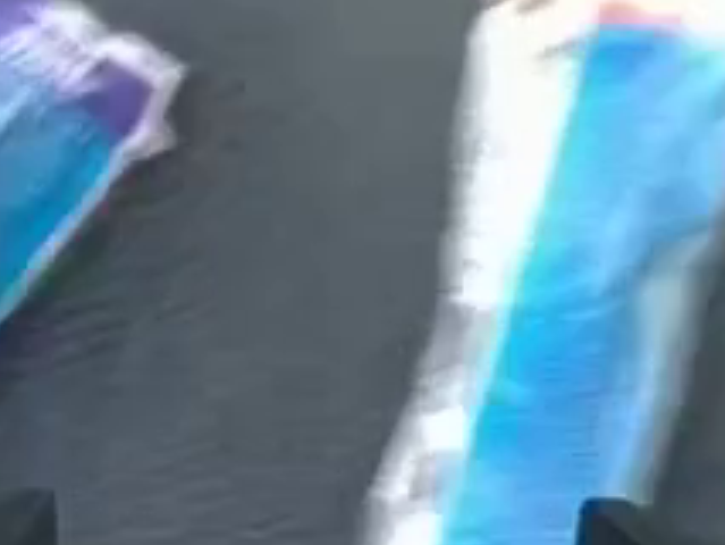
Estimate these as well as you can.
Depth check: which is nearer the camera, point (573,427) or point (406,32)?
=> point (573,427)
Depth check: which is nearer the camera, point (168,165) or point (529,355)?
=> point (529,355)
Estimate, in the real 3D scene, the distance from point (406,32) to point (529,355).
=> ~5.5cm
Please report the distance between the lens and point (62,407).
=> ~17.9cm
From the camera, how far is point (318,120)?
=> ~17.5cm
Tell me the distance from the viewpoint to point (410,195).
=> ~17.4cm
